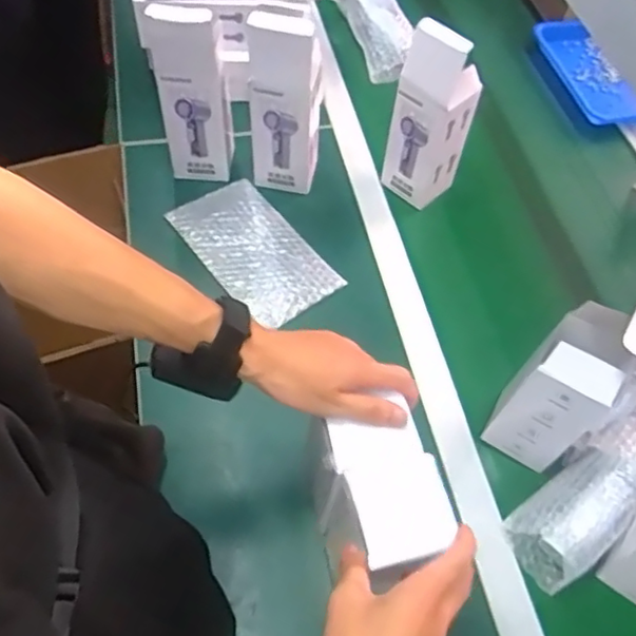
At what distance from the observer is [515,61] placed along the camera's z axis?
3.615 ft

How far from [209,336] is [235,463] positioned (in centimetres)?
29.9

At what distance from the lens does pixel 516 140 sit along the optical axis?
3.223 ft

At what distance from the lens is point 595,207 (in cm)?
91.0

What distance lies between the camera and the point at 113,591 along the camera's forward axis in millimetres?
416

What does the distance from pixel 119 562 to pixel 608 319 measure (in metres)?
0.44

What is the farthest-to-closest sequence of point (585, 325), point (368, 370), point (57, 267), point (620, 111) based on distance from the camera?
1. point (620, 111)
2. point (585, 325)
3. point (368, 370)
4. point (57, 267)

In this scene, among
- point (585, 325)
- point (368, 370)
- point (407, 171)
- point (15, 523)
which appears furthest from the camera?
point (407, 171)

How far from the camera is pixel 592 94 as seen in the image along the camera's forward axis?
1.05m

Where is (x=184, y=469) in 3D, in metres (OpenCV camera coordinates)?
(-0.146, 0.166, 0.719)

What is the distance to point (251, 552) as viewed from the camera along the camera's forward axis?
0.68 m

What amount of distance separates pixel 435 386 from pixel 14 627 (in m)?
0.48

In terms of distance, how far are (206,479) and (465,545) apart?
34.4cm

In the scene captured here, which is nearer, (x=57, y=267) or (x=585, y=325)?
(x=57, y=267)

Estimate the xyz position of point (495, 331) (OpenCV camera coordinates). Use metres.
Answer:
(0.219, 0.017, 0.800)

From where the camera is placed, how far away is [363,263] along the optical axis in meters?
0.82

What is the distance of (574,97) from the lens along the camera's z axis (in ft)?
3.40

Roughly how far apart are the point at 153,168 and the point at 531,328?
1.841ft

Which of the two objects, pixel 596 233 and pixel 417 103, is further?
pixel 596 233

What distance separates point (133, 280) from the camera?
43.0 centimetres

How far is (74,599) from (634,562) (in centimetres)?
46.5

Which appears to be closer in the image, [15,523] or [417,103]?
[15,523]

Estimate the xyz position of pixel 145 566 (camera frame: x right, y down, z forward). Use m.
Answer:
(-0.119, 0.171, 0.453)
